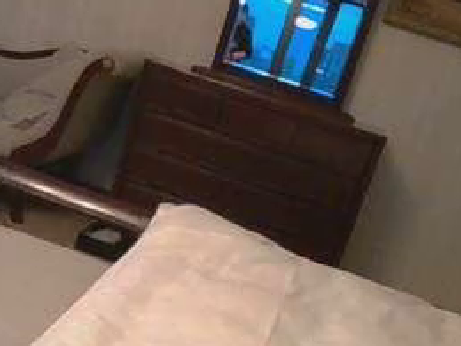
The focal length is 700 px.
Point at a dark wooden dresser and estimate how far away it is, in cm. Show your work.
Location: (275, 162)
Edge pixels: (133, 124), (361, 197)
Size in the image = √((361 − 133)² + (197 − 124)²) = 239 px
Physical size ≈ 110.5 cm
Distance from the camera = focal length × physical size / size in the image = 700 × 110.5 / 239 = 323.6 cm
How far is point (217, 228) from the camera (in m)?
1.73
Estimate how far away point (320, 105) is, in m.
3.57
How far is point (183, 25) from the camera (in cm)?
361.4
